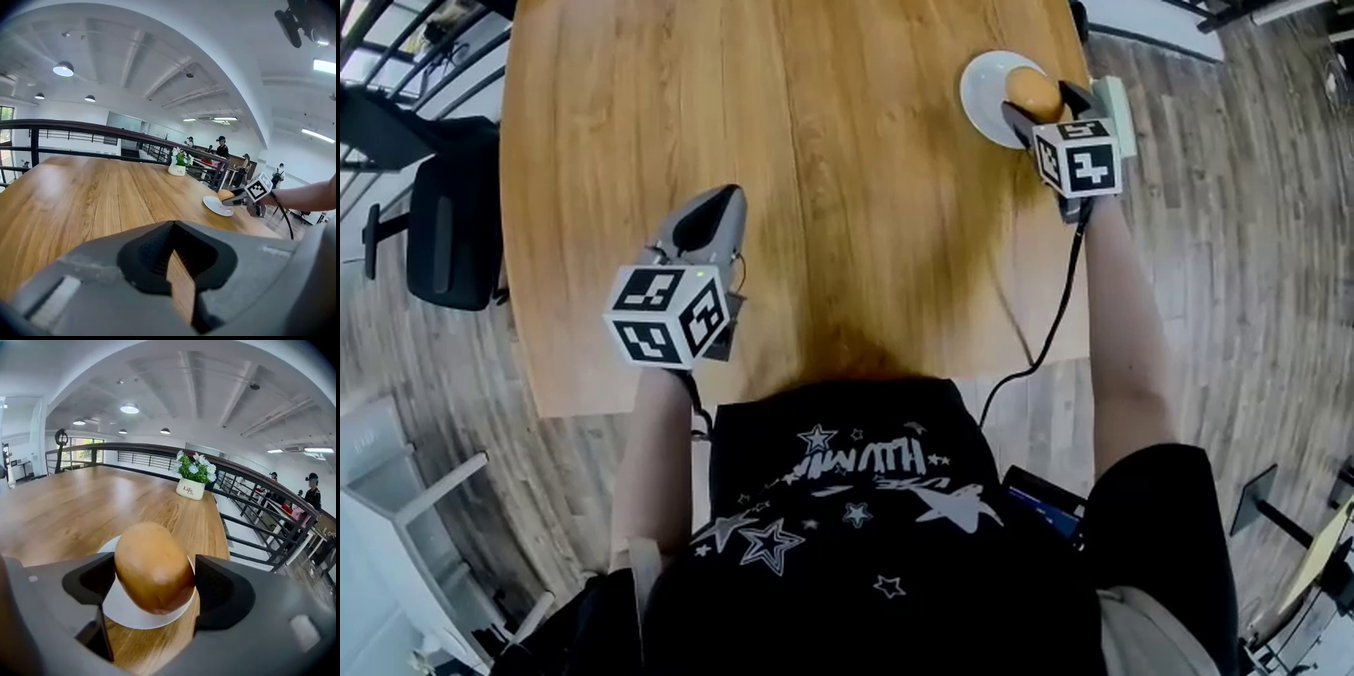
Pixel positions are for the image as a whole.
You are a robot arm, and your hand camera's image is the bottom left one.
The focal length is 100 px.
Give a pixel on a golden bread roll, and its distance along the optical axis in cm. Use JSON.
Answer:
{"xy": [152, 562], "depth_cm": 6.5}

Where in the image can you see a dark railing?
[258, 498]

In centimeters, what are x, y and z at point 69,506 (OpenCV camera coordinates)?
(-27.9, -0.3, 20.0)

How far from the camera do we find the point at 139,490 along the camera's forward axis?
392 mm

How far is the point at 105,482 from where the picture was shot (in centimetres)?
40.3

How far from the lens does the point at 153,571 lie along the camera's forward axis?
63 millimetres

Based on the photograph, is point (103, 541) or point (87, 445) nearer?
point (103, 541)

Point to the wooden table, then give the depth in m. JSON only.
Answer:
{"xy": [68, 504], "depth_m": 0.202}

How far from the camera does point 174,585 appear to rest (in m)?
0.064

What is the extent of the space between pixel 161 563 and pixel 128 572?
2.6 cm

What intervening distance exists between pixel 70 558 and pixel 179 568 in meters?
0.169

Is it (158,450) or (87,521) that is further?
(158,450)

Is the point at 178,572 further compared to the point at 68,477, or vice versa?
the point at 68,477

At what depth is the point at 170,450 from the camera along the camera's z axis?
0.669m

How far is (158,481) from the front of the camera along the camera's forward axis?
57.5cm

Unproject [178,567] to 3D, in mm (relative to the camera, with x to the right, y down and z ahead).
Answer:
(9, 46, 69)

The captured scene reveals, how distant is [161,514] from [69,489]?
373mm

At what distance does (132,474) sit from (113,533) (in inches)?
20.70

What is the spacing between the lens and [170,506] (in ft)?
1.075

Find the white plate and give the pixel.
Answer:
(134, 614)

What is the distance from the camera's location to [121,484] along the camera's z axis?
1.364 ft
